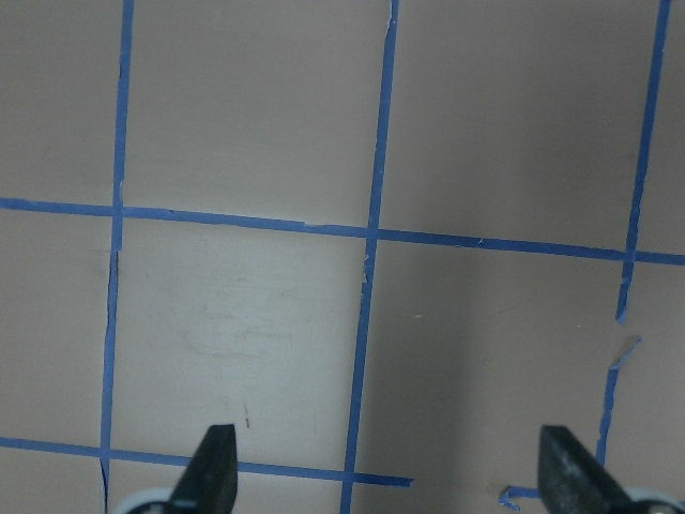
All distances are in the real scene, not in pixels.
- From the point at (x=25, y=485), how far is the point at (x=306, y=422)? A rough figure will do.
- Close to 12 in.
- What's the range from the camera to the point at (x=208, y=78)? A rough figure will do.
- The camera is 18 in from the point at (x=208, y=78).
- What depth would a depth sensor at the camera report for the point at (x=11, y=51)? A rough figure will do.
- 18 in or so.
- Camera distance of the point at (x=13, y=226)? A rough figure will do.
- Maybe 19 in.
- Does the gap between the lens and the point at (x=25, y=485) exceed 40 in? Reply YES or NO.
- NO.
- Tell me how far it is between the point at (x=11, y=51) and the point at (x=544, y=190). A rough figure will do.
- Looks like 20 in.
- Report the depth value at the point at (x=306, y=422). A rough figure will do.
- Close to 19 in.
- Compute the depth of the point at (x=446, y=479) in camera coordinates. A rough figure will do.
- The point at (x=446, y=479) sits about 19 in away.
